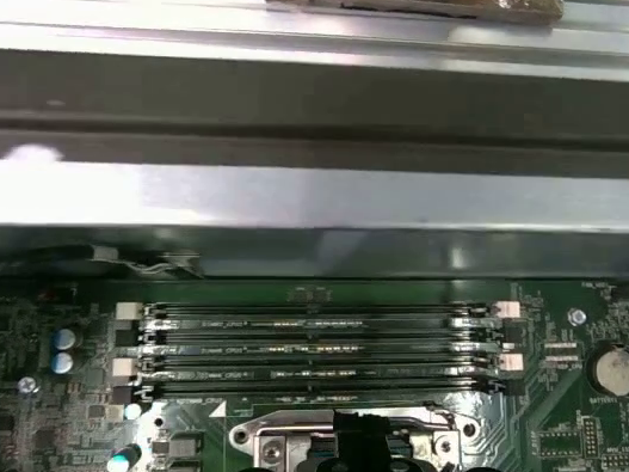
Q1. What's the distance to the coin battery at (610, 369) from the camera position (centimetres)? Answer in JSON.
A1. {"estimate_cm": 20}

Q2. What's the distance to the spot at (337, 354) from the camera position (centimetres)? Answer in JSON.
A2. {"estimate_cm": 20}

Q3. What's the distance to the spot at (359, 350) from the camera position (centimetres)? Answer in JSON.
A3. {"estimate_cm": 20}

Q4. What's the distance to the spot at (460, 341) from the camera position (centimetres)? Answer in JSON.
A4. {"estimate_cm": 20}

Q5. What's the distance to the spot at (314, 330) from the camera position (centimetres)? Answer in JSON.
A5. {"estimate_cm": 20}

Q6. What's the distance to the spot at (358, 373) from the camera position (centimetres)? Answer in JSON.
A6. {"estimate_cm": 19}

